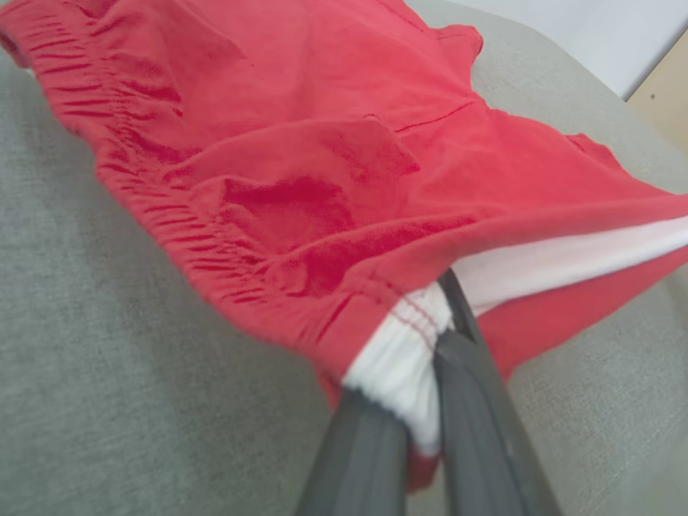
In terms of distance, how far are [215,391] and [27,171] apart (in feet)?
0.327

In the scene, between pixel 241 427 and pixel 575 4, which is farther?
pixel 575 4

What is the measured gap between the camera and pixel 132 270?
0.154 metres

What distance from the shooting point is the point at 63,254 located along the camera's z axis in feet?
0.489

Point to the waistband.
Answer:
[132,180]

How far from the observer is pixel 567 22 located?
83.7 centimetres

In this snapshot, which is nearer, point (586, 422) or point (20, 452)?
point (20, 452)

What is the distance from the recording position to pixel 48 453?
4.66 inches

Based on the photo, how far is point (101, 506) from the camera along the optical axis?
0.116 m

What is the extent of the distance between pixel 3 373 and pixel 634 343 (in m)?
0.294

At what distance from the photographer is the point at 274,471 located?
5.32 inches

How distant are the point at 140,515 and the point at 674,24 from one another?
137.6 centimetres

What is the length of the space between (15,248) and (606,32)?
1136mm

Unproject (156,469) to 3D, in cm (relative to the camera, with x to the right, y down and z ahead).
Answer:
(-5.1, 5.8, 12.5)

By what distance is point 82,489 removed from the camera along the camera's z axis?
0.117 m

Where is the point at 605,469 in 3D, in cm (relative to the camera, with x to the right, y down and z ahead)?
(12.0, 9.8, 18.5)

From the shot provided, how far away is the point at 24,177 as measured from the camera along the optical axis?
16.0 cm

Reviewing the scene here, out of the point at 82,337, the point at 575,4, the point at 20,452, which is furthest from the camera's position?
the point at 575,4
